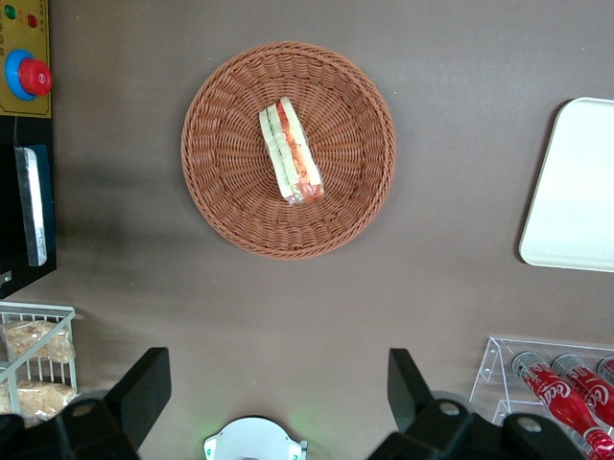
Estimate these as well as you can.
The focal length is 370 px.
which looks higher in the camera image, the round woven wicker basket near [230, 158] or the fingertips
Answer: In the camera image, the round woven wicker basket near [230, 158] appears higher than the fingertips.
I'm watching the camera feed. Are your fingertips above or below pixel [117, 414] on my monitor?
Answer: In the picture, the fingertips are above pixel [117, 414].
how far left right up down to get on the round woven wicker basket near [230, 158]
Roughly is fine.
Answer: About 102 mm to the left and 99 mm up.
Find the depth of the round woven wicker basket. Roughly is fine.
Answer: Somewhere near 548 mm.
